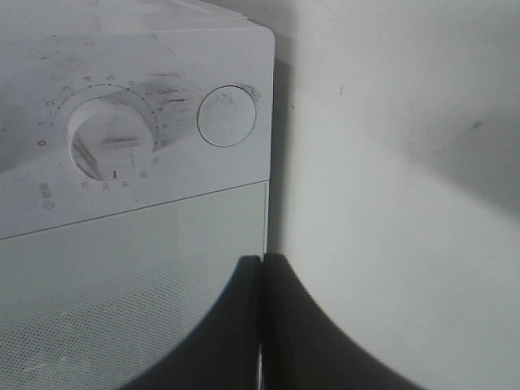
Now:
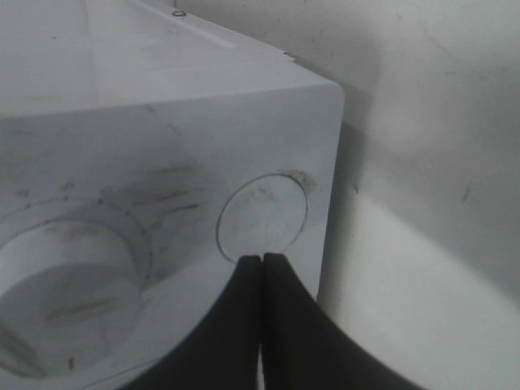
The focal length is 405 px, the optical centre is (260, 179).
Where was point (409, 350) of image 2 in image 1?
[323, 205]
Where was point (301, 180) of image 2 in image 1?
[250, 92]
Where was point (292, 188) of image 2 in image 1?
[244, 96]
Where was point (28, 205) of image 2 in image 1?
[91, 86]
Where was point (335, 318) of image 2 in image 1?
[286, 205]
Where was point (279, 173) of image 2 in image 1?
[234, 84]
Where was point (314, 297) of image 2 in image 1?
[268, 182]
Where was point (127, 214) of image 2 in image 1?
[143, 99]
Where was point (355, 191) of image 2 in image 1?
[292, 108]
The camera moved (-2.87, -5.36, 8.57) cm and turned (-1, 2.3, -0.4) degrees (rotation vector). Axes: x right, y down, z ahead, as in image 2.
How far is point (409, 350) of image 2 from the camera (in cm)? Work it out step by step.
In image 1: (323, 205)
Lens distortion: small
Without the rotation = (323, 205) rotated by (1, -2.3, 0.4) degrees = (306, 198)
Parallax in y = 198 - 350 = -152 px
Pixels from centre = 198 - 179 = 19 px
Depth = (focal length · move down - pixels from centre · move ahead) / parallax = (405 · (-5.36) - 19 · 8.57) / (-152) = (-2170.8 - 162.83) / (-152) = -2333.63 / (-152) = 15.4 cm
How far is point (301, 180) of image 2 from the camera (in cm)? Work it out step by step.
In image 1: (250, 92)
Lens distortion: small
Without the rotation = (250, 92) rotated by (1, -2.3, 0.4) degrees = (234, 84)
Parallax in y = 84 - 180 = -96 px
Pixels from centre = 84 - 179 = -95 px
Depth = (focal length · move down - pixels from centre · move ahead) / parallax = (405 · (-5.36) - (-95) · 8.57) / (-96) = (-2170.8 - (-814.15)) / (-96) = -1356.65 / (-96) = 14.1 cm
